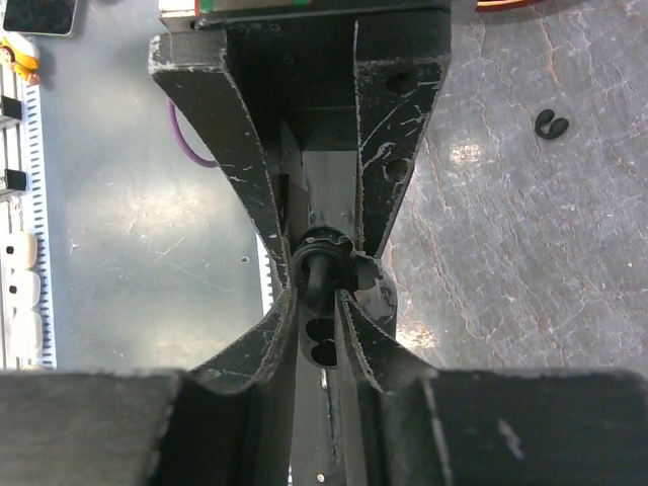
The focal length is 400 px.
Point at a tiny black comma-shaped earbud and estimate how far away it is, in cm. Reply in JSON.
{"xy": [559, 127], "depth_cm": 34.1}
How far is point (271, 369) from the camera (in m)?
0.078
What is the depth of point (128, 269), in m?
0.513
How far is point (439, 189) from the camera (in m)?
0.383
